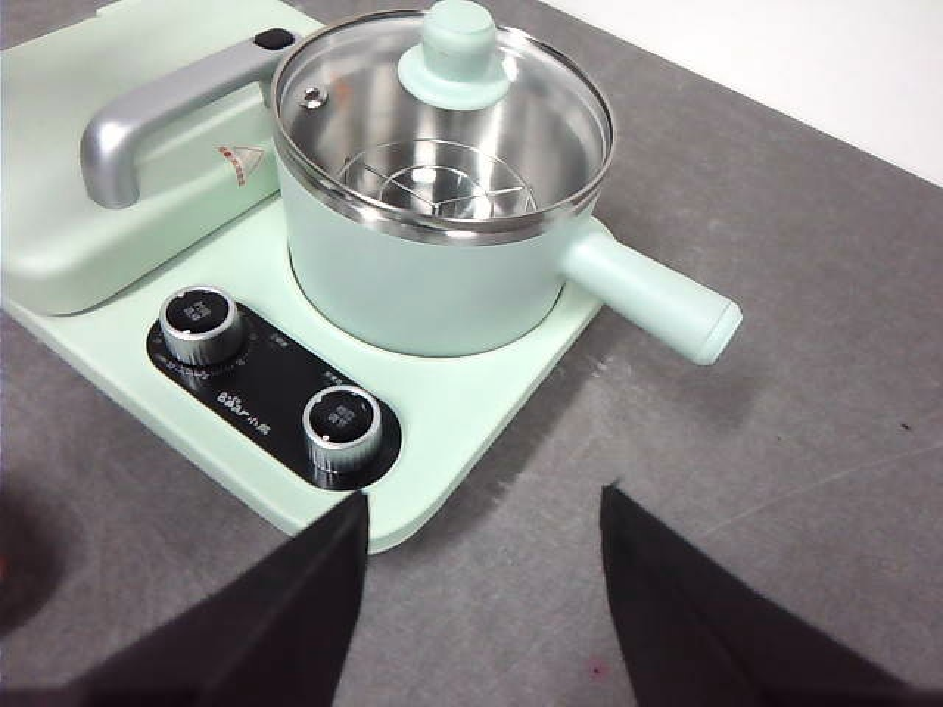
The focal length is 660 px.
Fingertips: closer than 12 cm to the lid @ (420, 170)? (yes/no)

no

